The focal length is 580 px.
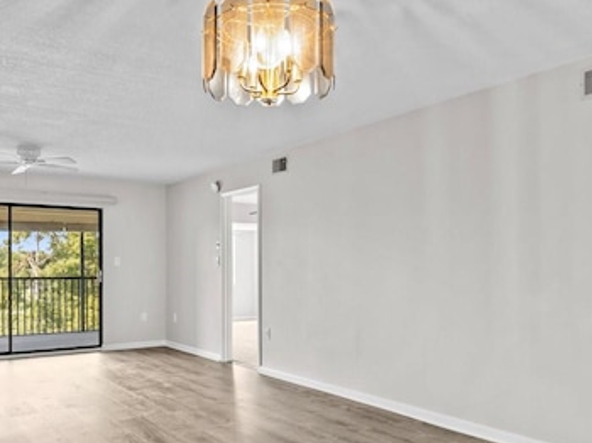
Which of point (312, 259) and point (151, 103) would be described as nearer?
point (151, 103)

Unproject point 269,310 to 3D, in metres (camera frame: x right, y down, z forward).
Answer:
(-0.28, 0.93, 5.99)

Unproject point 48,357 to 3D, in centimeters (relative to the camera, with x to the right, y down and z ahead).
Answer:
(-310, 170, 696)

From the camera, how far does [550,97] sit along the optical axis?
3.72m

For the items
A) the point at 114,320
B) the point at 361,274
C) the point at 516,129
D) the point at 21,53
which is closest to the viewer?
the point at 21,53

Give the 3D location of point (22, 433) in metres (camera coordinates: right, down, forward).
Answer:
(-1.86, 1.44, 3.73)

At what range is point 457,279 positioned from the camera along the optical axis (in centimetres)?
415

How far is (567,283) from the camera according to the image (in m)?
3.52

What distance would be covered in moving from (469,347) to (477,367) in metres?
0.15

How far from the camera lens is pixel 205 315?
727 centimetres

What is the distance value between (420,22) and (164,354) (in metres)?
5.57

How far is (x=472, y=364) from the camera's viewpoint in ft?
13.1

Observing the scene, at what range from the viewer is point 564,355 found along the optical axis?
3.49 m

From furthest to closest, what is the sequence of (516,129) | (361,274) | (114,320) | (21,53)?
1. (114,320)
2. (361,274)
3. (516,129)
4. (21,53)

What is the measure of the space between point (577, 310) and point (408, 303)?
1297 millimetres

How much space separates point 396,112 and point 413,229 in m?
0.90

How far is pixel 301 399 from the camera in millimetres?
4838

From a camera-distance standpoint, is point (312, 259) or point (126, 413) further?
point (312, 259)

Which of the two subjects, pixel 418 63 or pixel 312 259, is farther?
pixel 312 259

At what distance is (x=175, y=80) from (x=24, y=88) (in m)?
1.04

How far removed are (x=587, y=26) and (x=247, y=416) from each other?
324cm

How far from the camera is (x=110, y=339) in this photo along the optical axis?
774cm

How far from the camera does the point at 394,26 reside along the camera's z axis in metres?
3.06
